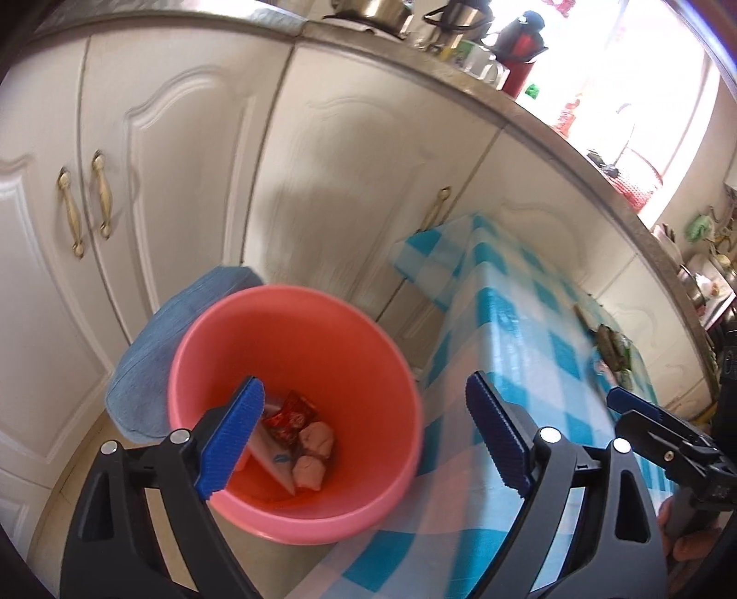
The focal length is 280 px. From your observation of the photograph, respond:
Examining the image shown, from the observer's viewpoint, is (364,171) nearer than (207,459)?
No

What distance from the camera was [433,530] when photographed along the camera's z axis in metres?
0.13

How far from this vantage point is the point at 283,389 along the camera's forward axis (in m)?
0.37

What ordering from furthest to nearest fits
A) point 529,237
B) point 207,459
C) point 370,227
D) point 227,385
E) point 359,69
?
point 370,227, point 529,237, point 359,69, point 227,385, point 207,459

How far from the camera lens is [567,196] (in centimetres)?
39.9

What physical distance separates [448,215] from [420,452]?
434 mm

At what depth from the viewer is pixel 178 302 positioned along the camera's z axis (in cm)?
23.4

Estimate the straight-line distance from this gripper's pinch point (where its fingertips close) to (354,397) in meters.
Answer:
0.21

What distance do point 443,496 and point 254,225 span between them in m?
0.70

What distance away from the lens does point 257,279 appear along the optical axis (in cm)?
33.8

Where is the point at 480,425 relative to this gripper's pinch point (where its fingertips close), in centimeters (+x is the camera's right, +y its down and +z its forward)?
(4.4, 1.2, -3.7)

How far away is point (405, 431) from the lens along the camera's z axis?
23.5 cm

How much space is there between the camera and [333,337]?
0.30 m

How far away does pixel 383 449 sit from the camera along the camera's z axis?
0.26 metres

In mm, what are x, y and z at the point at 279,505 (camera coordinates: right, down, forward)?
(-100, 241, 260)

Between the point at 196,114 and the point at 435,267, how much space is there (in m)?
0.50

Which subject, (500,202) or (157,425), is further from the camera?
(500,202)

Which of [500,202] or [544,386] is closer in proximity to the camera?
[544,386]

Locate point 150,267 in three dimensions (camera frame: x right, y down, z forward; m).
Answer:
(-0.387, -0.063, 0.403)

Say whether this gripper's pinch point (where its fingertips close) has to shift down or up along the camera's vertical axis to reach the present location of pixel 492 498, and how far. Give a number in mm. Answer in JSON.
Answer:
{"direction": "down", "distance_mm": 74}

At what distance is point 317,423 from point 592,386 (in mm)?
359

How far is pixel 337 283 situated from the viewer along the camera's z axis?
2.297ft

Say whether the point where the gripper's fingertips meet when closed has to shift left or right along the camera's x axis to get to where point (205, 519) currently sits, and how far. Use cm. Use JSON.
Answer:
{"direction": "left", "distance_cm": 3.4}

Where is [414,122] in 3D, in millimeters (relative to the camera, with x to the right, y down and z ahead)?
(88, -315, 422)

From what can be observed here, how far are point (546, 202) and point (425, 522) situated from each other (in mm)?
527

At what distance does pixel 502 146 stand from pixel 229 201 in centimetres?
56.1

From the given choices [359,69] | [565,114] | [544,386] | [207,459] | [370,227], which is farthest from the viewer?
[565,114]
